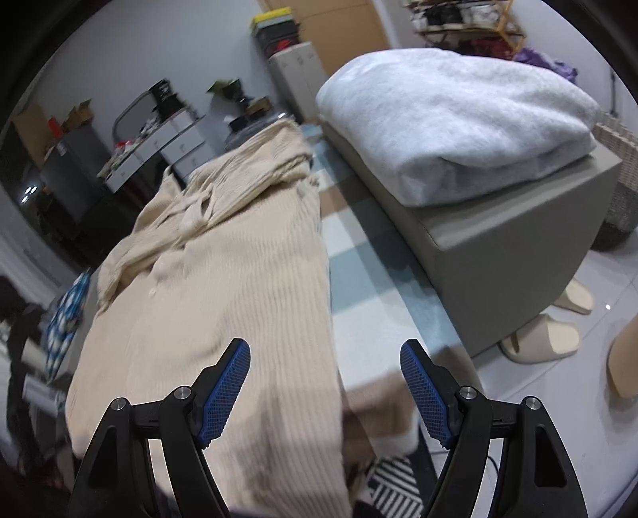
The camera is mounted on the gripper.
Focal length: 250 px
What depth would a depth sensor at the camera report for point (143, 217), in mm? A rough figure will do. about 417 millimetres
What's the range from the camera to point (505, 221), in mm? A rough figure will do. about 132 millimetres
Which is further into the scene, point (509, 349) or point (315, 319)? point (509, 349)
